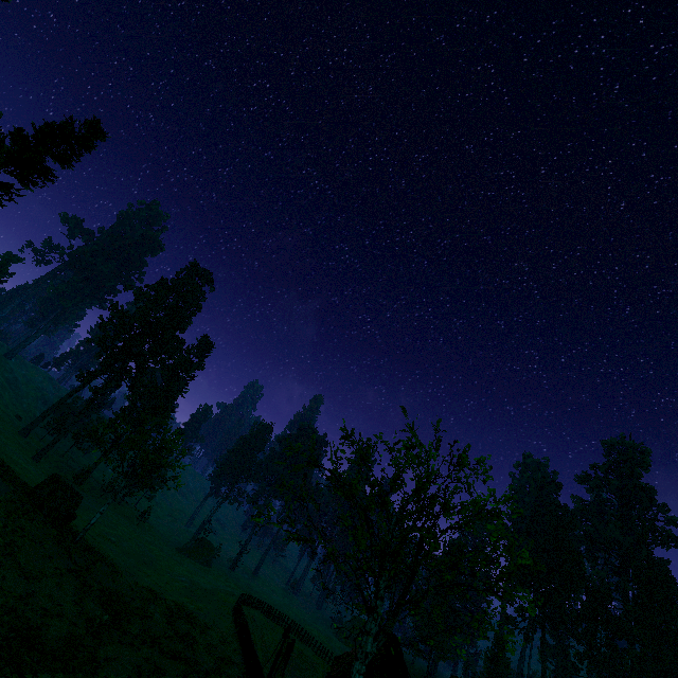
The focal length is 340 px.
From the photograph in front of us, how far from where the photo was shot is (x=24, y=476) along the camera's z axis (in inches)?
1177

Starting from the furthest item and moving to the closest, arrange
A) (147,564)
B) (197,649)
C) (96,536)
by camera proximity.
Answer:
(147,564) > (96,536) > (197,649)

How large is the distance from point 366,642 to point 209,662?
1402 cm

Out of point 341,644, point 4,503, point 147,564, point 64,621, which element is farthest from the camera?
point 341,644

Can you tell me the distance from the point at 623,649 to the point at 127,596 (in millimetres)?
69411

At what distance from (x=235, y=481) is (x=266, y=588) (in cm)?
2443

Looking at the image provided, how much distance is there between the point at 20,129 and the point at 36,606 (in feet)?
111

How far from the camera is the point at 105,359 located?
162 ft

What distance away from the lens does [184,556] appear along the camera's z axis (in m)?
59.1

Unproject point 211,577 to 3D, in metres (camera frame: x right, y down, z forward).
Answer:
(-20.68, 38.69, 54.91)

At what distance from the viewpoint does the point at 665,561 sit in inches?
2594

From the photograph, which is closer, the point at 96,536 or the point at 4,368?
the point at 96,536

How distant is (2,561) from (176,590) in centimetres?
2373

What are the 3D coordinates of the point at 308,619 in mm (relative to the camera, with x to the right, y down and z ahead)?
(-6084, 56465, 68312)

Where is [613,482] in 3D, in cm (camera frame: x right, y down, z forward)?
(6224, 3250, 7675)

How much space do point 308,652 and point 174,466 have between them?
3464cm

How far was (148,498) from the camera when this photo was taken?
2894 inches

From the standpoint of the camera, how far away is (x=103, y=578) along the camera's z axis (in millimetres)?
23797

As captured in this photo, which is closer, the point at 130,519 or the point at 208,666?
the point at 208,666

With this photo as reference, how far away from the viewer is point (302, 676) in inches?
1539

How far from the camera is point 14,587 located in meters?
16.3

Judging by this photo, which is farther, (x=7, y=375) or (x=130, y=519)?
(x=7, y=375)

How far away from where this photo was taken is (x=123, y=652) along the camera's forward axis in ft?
56.4
